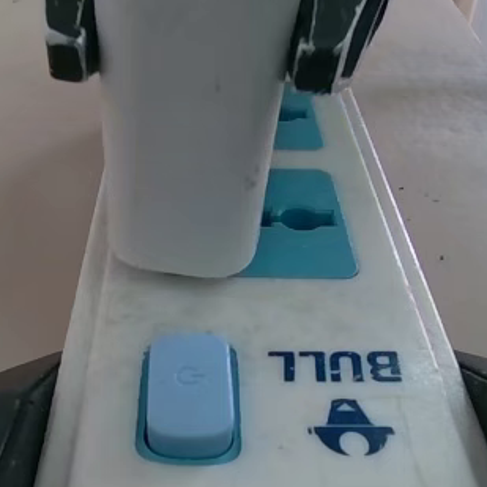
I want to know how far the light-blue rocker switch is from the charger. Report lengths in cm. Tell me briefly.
Close to 3.8 centimetres.
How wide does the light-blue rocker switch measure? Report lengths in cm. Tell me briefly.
Best guess: 1.2 centimetres.
